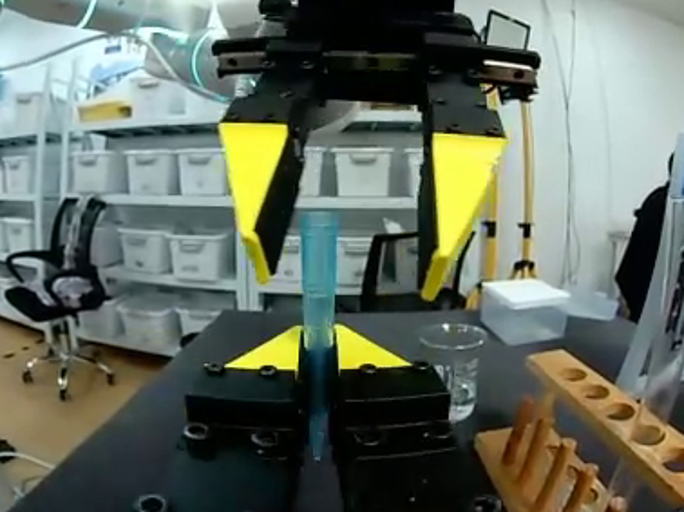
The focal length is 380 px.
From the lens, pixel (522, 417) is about 22.7 centimeters away.
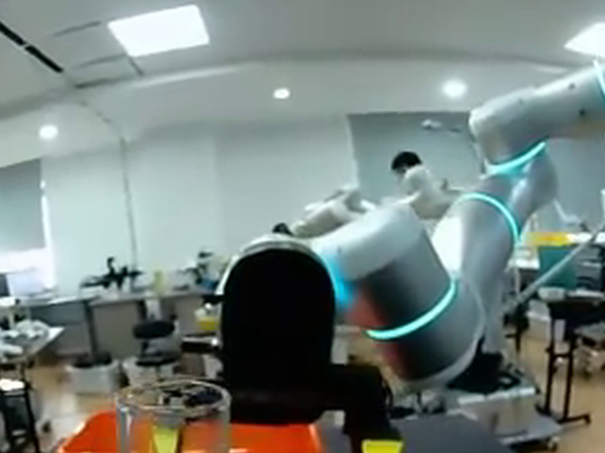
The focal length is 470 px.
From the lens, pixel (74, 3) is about 234.7 centimeters away.
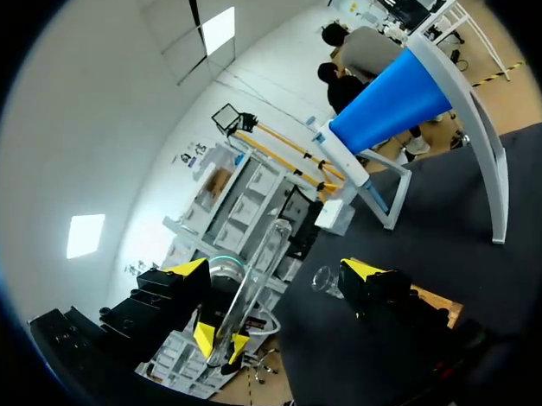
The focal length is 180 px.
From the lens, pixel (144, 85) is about 121.7 centimeters away.
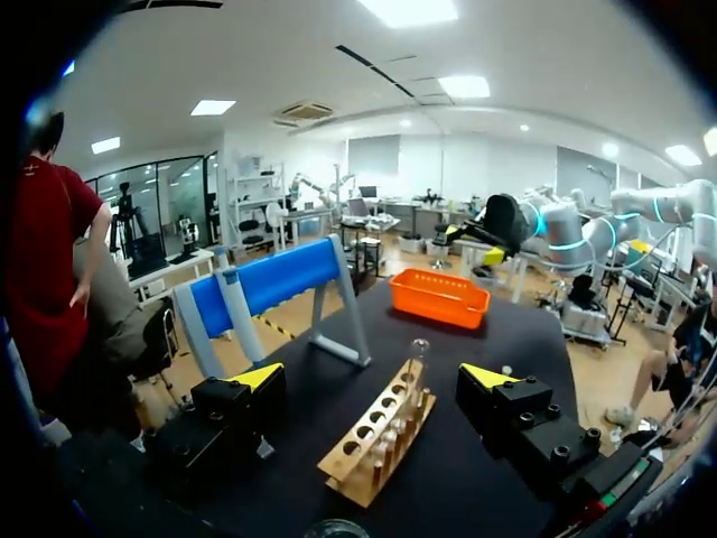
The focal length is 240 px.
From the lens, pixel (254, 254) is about 393.5 centimeters away.
